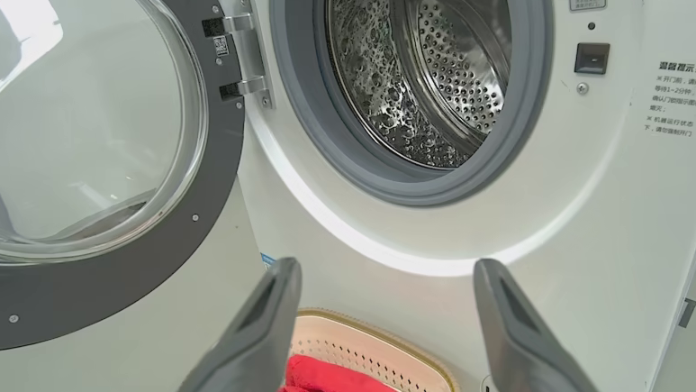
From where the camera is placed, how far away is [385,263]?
0.52m

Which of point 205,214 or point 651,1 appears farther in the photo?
point 205,214

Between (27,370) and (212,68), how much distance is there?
63.2 cm

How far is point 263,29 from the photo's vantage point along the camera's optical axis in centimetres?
54.7

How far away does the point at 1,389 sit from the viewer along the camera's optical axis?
2.312ft

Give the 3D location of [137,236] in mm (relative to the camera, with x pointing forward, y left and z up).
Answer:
(481, 223, -44)

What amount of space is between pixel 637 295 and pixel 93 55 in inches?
20.06

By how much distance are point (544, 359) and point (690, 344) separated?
770 mm

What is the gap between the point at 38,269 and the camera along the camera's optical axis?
423 mm

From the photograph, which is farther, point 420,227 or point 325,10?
point 325,10

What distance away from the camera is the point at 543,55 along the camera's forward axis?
341mm

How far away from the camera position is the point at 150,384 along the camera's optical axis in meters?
0.68

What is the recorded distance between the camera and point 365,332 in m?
0.53

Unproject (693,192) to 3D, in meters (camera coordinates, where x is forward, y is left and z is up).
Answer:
(0.289, -0.232, 0.003)

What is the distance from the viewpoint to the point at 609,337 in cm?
36.5

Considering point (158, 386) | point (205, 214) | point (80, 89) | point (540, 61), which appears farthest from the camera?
point (158, 386)

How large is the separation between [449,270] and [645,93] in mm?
240
